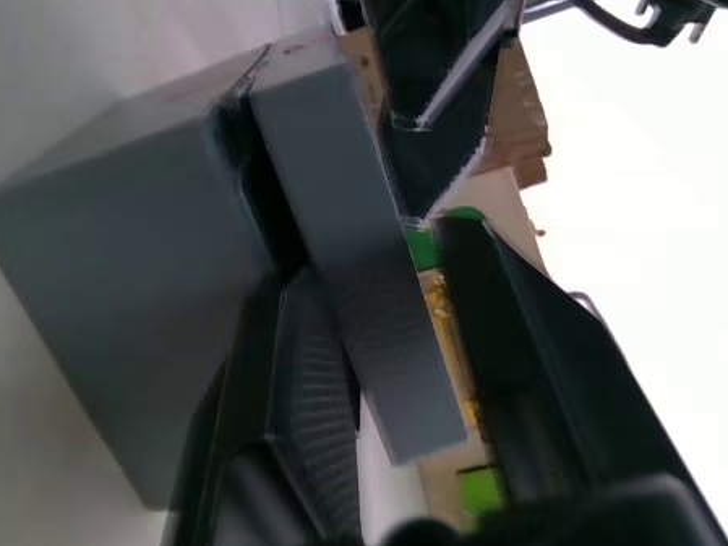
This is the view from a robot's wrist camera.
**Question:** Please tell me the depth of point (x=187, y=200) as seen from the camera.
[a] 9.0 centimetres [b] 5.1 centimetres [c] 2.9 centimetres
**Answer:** a

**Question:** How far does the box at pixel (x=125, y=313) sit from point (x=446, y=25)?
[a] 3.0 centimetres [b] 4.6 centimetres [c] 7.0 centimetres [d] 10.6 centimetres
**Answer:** c

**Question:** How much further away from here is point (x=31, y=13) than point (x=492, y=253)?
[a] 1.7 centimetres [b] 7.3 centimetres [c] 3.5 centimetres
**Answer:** c

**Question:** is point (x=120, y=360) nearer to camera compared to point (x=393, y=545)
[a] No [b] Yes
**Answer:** a

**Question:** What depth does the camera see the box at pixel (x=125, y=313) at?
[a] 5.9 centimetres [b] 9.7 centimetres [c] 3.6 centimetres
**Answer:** b

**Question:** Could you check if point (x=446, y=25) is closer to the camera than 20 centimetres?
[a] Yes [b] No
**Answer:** a

